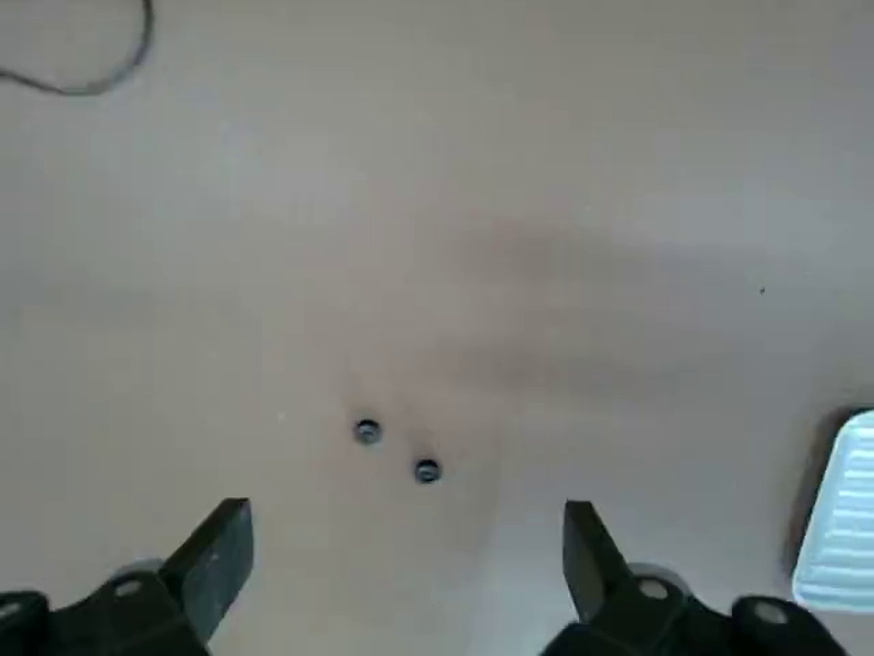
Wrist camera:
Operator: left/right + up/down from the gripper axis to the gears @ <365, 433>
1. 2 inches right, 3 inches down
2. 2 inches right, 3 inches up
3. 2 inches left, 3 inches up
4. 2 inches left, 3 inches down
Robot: 4
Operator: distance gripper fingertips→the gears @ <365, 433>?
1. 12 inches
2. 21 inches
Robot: 1
